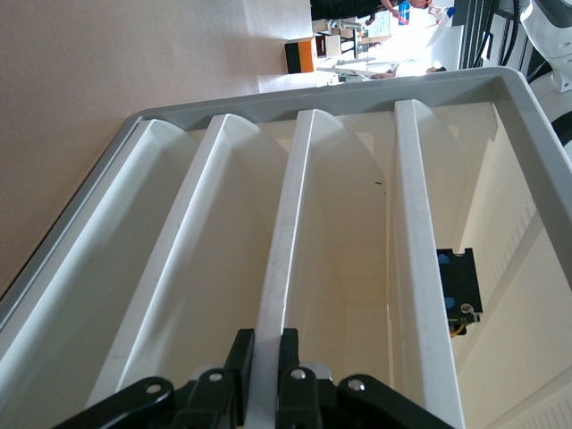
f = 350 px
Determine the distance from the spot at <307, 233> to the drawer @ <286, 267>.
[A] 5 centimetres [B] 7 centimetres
A
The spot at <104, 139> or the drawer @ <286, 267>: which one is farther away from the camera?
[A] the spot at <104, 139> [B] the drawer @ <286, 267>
A
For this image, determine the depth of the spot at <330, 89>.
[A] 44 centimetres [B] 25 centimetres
B
